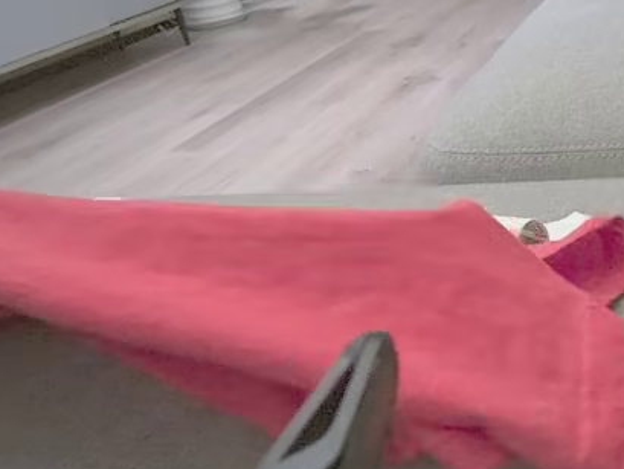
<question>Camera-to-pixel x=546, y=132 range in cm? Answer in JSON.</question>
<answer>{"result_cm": 58.2}</answer>
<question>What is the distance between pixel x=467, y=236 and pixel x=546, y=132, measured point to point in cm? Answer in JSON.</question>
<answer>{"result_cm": 35.9}</answer>
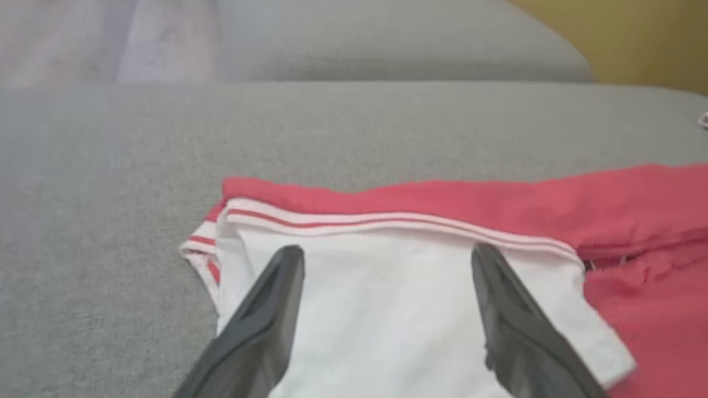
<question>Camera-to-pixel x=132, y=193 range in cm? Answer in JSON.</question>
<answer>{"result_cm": 22.9}</answer>
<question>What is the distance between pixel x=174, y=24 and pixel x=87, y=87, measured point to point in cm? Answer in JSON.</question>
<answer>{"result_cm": 129.5}</answer>
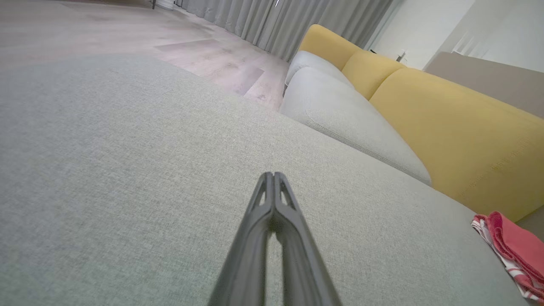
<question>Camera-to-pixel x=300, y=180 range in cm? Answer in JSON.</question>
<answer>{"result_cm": 26.5}</answer>
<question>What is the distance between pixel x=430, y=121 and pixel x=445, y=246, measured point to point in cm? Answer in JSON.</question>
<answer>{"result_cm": 82.0}</answer>
